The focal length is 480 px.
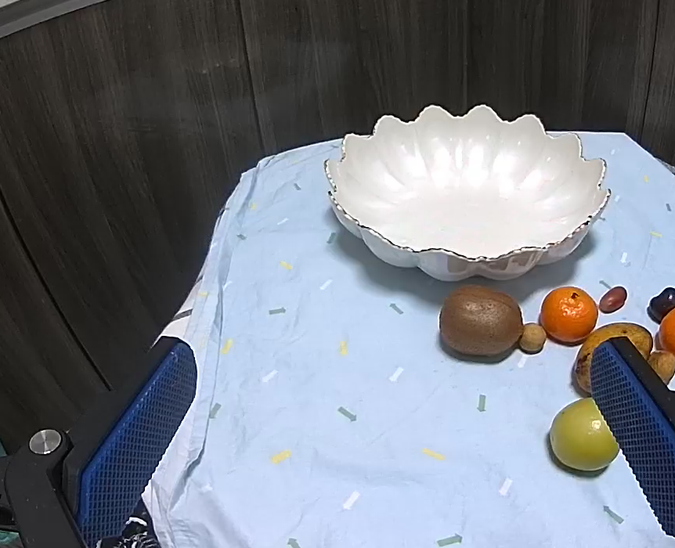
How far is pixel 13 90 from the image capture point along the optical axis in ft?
1.54

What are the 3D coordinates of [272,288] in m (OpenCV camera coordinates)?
(-0.060, 0.014, 0.440)

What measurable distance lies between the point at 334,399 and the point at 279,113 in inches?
19.53

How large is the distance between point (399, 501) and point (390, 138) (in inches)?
15.84

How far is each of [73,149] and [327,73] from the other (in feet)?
1.31

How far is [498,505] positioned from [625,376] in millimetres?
214

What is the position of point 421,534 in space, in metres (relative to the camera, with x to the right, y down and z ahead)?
(0.045, 0.157, 0.254)

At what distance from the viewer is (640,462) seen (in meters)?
0.08

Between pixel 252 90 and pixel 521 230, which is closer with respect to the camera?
pixel 521 230

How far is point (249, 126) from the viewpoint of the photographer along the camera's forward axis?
68.3cm

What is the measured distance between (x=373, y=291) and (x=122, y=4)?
0.46 metres

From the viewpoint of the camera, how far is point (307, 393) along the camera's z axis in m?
0.35

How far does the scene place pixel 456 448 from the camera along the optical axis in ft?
0.97

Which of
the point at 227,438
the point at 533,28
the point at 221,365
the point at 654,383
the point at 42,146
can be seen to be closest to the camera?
the point at 654,383

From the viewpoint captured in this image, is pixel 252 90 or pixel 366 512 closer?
pixel 366 512

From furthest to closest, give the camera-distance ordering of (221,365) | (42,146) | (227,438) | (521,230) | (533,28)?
(533,28), (42,146), (521,230), (221,365), (227,438)

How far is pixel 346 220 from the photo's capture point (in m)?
0.42

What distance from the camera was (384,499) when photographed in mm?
276

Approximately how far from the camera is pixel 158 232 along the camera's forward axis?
0.69 m

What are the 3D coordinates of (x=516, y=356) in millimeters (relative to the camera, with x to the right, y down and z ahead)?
(135, 66, 348)

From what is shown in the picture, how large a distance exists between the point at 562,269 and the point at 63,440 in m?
0.43

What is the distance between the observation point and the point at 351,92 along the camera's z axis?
746 millimetres

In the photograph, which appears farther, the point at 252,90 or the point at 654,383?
the point at 252,90
